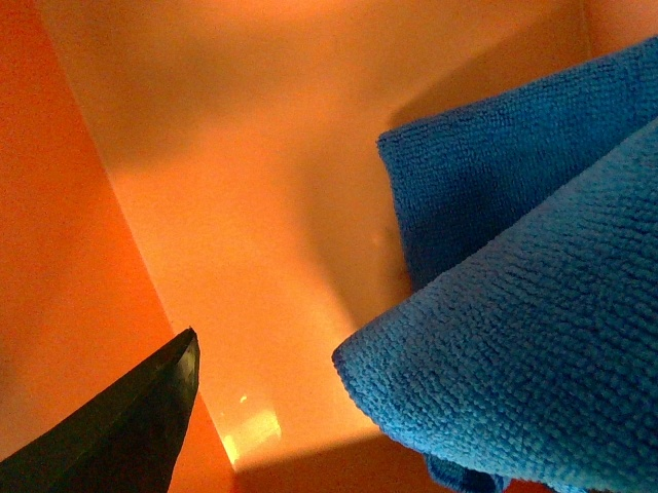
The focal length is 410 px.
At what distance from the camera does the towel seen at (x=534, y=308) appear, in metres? Around 0.088 m.
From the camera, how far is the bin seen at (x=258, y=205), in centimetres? Estimated at 18.7 cm.
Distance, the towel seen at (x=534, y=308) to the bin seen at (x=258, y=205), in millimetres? About 129 mm.
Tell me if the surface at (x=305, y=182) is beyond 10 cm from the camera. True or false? true
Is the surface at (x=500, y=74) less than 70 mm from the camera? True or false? false
